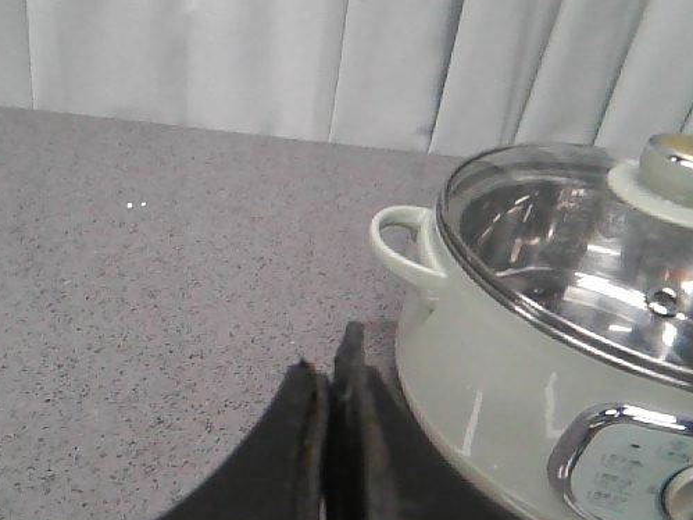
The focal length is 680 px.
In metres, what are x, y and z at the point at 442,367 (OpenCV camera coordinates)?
(0.051, 0.058, 0.365)

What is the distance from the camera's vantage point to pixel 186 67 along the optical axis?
724mm

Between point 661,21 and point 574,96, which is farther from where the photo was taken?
point 574,96

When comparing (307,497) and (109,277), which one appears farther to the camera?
(109,277)

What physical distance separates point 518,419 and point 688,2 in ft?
1.86

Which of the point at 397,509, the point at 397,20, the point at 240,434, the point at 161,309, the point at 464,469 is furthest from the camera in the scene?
the point at 397,20

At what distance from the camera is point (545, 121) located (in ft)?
2.55

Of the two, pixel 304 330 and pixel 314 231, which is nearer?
pixel 304 330

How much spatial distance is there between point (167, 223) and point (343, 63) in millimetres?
270

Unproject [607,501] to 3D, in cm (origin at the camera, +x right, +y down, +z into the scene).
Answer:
(11.9, 11.0, 31.4)

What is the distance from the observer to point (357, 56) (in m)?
0.72

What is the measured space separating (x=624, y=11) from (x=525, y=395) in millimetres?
547

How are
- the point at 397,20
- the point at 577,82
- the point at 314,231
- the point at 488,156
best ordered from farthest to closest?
the point at 577,82
the point at 397,20
the point at 314,231
the point at 488,156

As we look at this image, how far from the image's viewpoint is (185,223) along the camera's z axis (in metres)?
0.59

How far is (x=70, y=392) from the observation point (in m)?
0.41

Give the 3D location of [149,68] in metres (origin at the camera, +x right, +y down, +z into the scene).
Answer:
(-0.208, -0.202, 0.720)

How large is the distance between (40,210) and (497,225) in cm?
37.8

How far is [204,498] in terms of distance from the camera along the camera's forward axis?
0.07 meters

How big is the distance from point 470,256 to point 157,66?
502 mm

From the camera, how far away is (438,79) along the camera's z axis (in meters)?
0.74

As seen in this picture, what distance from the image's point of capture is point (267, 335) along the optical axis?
1.572 feet

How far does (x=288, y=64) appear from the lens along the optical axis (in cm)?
72.6
